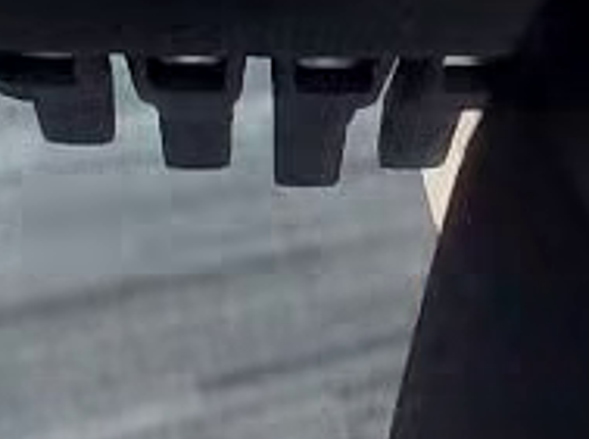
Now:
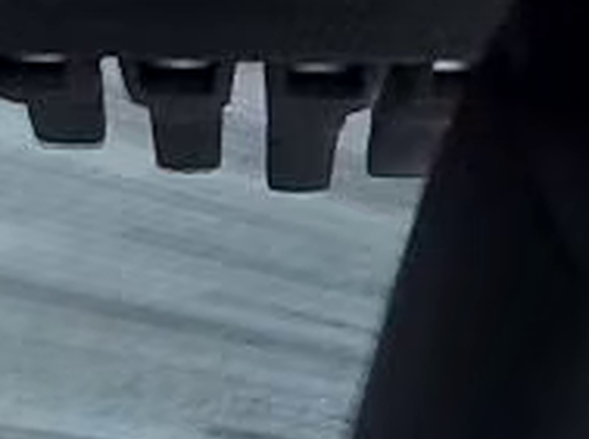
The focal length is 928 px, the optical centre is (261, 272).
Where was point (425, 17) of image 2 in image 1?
on the gripper
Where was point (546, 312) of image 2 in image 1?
on the gripper
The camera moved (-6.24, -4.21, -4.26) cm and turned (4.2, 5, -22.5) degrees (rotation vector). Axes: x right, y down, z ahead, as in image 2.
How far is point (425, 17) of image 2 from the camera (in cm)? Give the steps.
Same point in image 1: it moves with the camera, so can't triangulate
Depth by eye ≈ 7.2 cm
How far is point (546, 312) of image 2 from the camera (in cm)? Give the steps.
Same point in image 1: it moves with the camera, so can't triangulate
Depth by eye ≈ 5.2 cm
